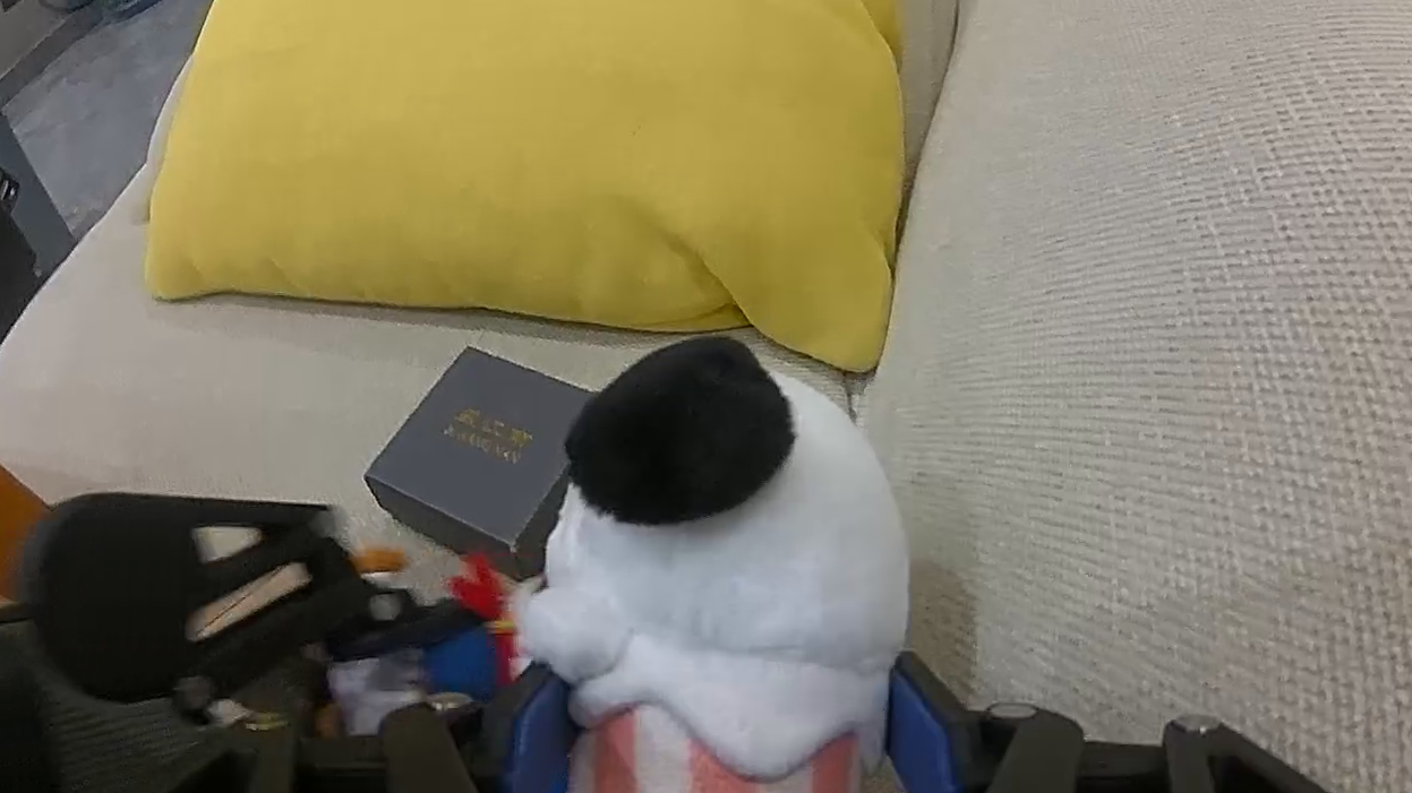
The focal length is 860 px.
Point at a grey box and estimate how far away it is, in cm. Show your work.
Position in the image: (478, 454)
Endpoints: (443, 546), (512, 362)
Span in pixels = sqrt((512 - 443)**2 + (546 - 362)**2) = 197 px
True span ~ 8.0 cm
Distance = focal length * true span / span in pixels = 860 * 8.0 / 197 = 34.9 cm
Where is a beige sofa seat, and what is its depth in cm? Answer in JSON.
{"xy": [184, 375], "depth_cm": 41.8}
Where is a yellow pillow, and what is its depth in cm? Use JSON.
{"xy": [568, 46], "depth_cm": 35.6}
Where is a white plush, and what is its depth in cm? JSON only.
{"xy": [738, 567], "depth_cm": 11.3}
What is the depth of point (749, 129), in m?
0.355
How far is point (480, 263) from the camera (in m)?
0.383
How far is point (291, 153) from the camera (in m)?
0.385
